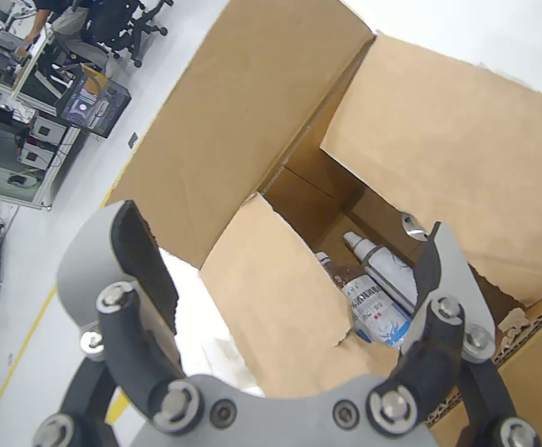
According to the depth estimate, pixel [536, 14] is 0.302 m from the camera.
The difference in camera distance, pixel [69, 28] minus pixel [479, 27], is 2.189 m.
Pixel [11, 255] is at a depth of 3.654 m.
